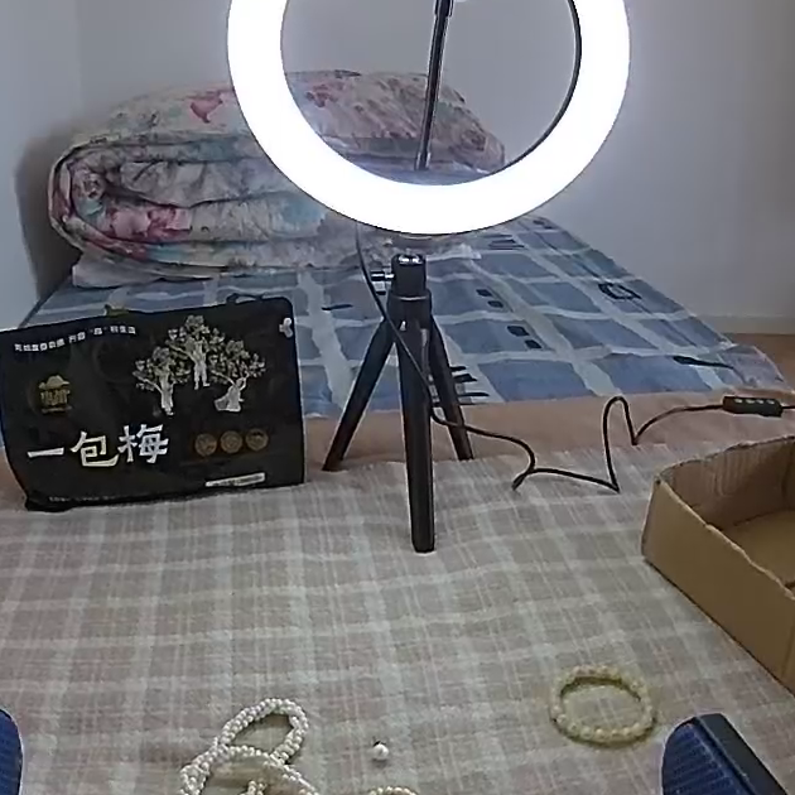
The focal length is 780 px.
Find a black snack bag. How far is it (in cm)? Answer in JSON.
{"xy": [116, 405], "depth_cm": 57.5}
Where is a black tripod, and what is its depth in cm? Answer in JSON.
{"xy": [410, 321], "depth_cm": 53.8}
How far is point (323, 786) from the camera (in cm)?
36.9
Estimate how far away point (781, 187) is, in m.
1.707
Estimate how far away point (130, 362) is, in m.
0.567
